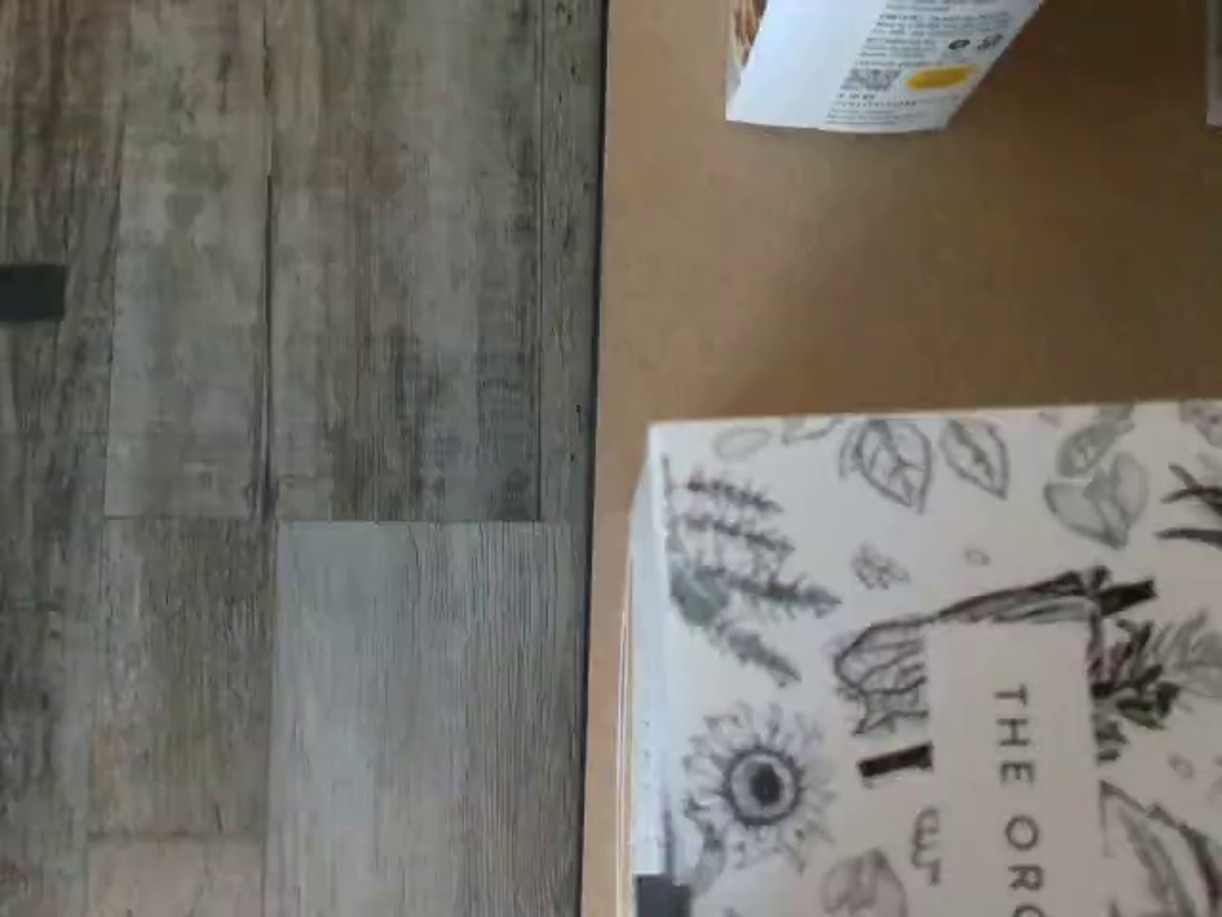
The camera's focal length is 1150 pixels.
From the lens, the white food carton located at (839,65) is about 26.3 centimeters away.
